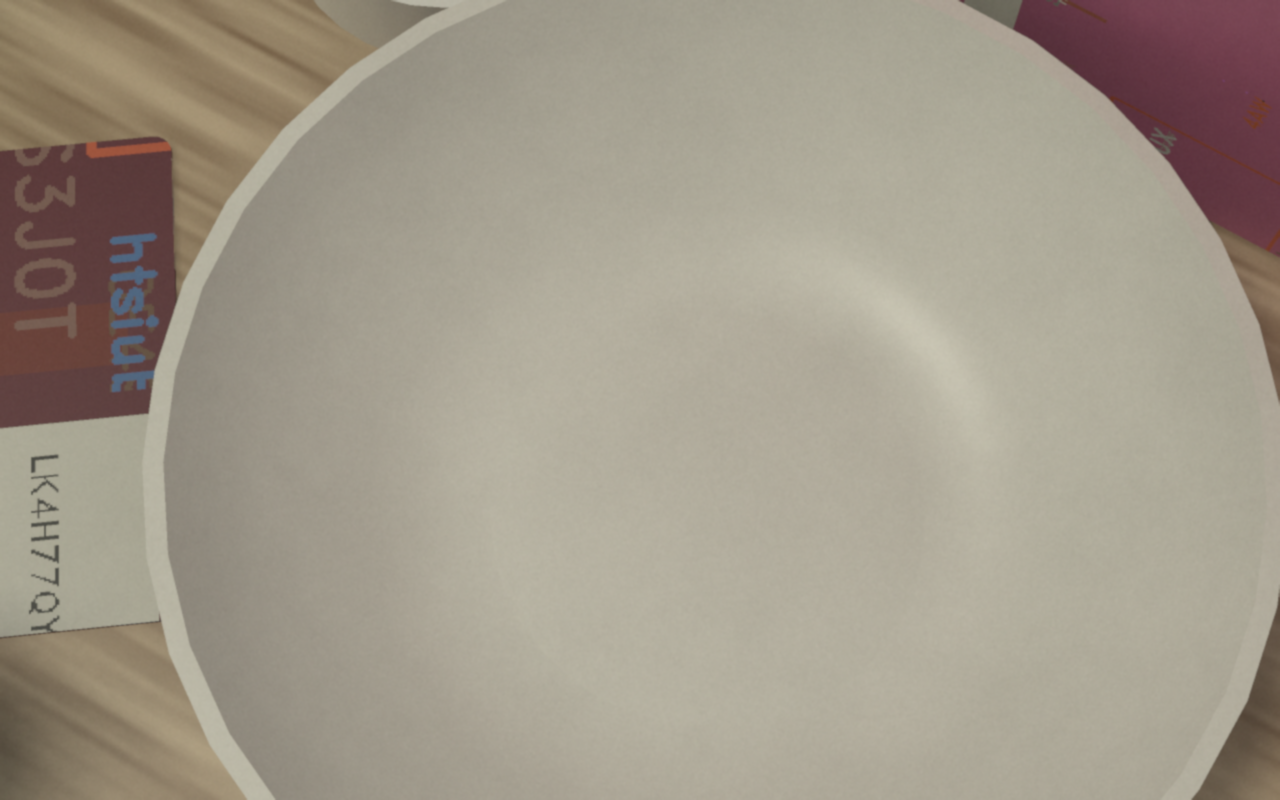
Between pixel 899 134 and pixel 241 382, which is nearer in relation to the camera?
pixel 241 382

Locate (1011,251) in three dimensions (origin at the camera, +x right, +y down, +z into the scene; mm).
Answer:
(59, -24, 321)

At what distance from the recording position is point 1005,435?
321mm

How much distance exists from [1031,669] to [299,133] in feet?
0.45

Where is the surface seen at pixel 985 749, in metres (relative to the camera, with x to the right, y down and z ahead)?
(0.051, 0.052, 0.298)

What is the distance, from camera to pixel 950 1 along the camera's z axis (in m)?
0.31

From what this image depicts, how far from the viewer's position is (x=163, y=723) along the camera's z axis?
31.3 centimetres

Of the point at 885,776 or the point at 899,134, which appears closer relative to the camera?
the point at 885,776

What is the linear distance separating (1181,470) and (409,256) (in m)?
0.12

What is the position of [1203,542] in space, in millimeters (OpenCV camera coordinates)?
(82, 21, 292)

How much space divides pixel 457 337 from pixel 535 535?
0.04 m

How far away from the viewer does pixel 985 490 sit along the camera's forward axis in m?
0.32

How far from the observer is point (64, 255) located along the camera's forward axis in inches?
13.37

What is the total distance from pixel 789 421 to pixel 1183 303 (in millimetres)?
65

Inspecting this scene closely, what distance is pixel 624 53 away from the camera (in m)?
0.32

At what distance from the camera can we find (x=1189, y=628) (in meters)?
0.29

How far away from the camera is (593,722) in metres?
0.31

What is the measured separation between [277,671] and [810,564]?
0.09 m

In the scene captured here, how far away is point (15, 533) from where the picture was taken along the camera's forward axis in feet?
1.06

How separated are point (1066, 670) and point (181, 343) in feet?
0.46
